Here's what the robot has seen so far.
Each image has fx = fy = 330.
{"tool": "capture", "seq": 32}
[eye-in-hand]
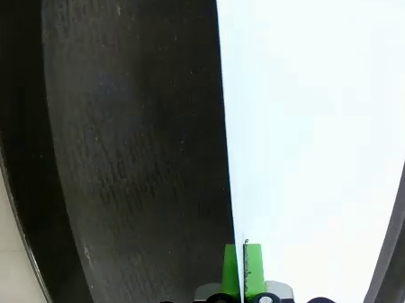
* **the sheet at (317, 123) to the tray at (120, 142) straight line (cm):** 10.6
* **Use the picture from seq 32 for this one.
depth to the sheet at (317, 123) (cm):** 17.3
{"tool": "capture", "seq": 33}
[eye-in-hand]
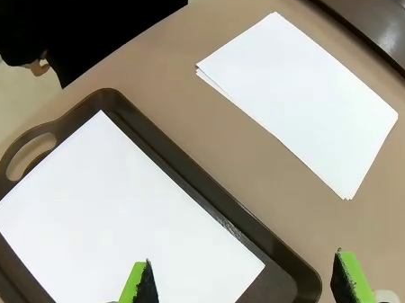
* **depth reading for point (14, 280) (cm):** 32.8
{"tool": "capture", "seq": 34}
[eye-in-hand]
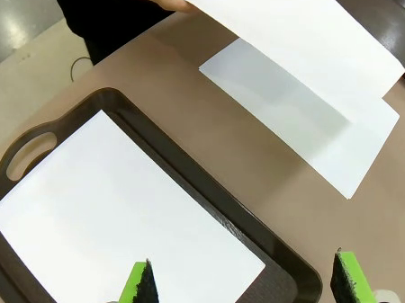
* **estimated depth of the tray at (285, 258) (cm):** 37.3
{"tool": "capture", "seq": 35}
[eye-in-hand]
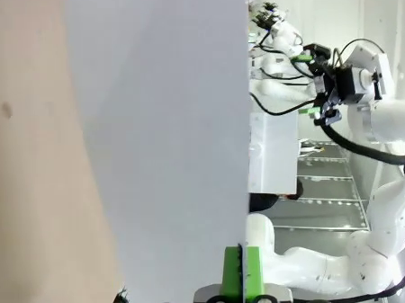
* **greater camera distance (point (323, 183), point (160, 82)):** point (323, 183)
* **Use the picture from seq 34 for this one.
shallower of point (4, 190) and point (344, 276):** point (344, 276)
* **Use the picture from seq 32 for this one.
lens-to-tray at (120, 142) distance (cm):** 14.8
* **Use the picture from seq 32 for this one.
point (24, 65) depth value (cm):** 11.9
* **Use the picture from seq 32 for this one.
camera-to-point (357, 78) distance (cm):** 17.0
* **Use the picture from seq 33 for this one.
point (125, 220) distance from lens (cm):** 37.7
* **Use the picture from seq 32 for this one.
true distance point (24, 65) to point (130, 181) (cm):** 7.4
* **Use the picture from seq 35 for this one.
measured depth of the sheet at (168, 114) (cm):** 15.3
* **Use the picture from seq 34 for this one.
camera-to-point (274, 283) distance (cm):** 36.9
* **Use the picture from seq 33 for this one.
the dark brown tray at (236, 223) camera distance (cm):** 38.9
